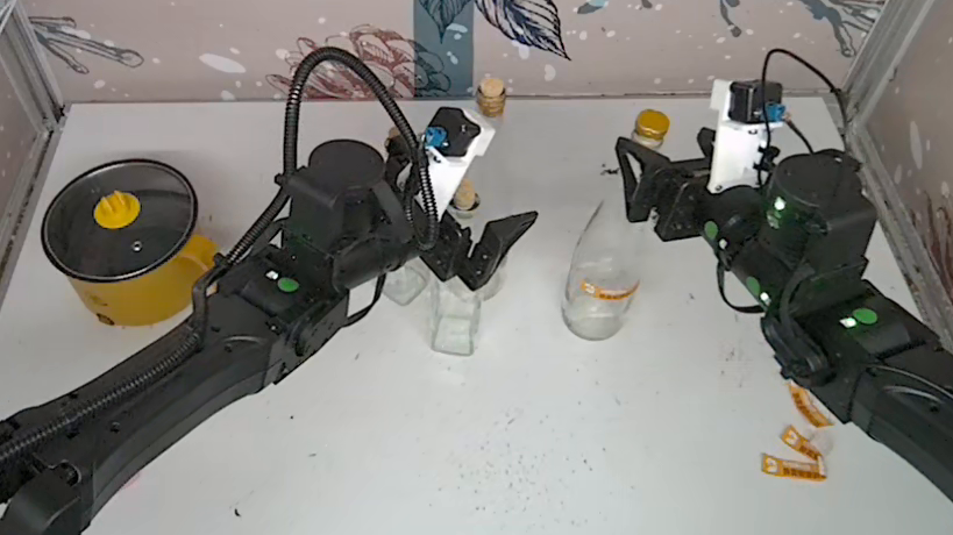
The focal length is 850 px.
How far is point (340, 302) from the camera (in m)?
0.62
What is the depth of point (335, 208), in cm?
59.4
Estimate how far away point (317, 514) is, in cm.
87.3
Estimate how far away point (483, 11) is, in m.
1.17
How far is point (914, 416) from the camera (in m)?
0.52
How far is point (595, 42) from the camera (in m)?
1.20
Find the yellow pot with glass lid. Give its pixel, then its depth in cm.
(125, 240), 92.4 cm
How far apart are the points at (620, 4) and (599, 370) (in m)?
0.50
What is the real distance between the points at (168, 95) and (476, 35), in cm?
46.9
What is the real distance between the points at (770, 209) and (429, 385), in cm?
48.0
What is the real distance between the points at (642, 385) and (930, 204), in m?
0.48
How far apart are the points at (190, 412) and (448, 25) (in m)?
0.77
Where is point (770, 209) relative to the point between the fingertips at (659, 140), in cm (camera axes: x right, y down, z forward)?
2.5, 5.7, -18.3
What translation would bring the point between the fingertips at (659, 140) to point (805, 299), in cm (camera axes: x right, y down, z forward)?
4.9, 12.0, -18.4
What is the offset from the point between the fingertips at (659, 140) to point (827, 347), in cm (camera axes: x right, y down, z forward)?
5.1, 14.8, -21.2
